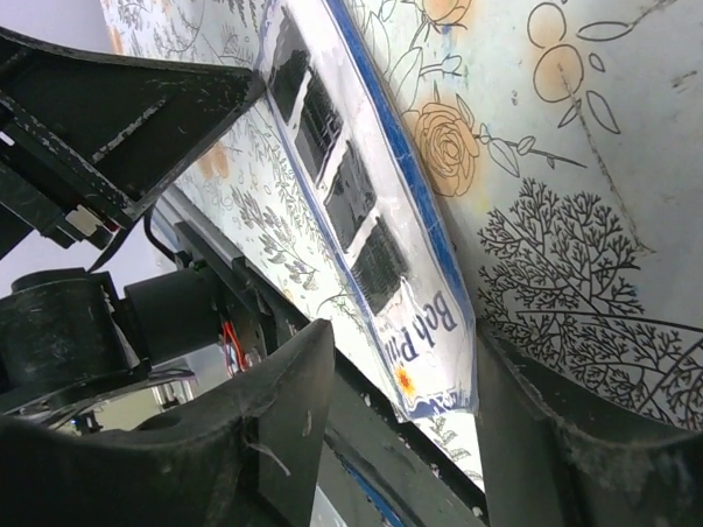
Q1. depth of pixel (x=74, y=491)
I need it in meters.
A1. approx. 0.04 m

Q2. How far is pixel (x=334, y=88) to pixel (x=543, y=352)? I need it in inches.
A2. approx. 4 in

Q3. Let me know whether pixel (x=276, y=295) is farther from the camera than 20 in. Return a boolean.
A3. false

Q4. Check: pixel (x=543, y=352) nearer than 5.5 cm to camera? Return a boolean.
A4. false

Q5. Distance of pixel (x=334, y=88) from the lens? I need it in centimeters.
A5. approx. 17 cm

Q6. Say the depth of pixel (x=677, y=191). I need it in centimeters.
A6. approx. 9 cm

